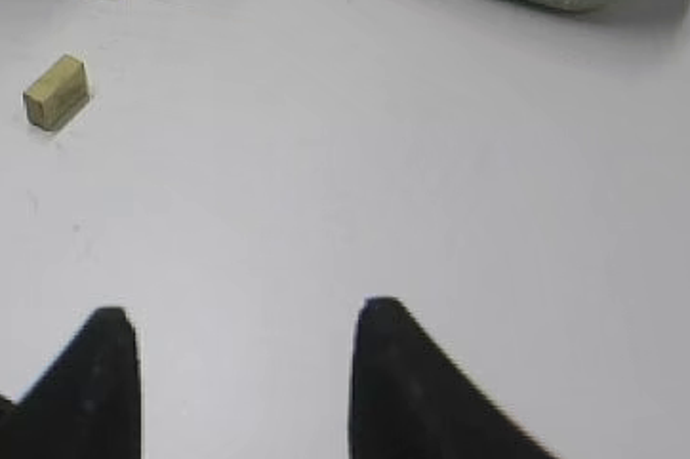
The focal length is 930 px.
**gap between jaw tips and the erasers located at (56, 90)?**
33.2 cm

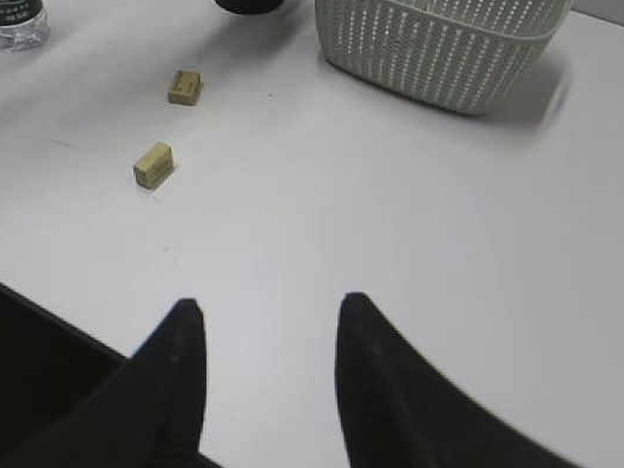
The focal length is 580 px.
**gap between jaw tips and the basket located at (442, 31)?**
39.1 cm

